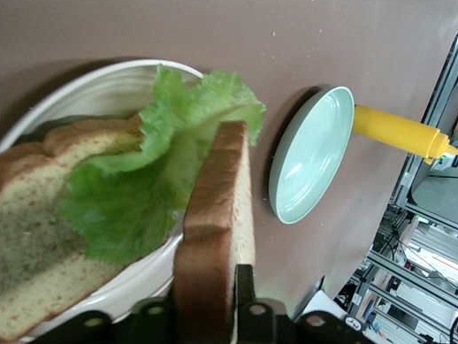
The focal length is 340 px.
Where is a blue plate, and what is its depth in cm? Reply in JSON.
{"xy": [314, 142], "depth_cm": 49.8}
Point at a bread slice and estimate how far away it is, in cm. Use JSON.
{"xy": [20, 269], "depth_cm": 16.5}
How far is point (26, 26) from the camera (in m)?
0.167
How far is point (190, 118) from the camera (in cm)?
19.8
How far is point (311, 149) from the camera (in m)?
0.500
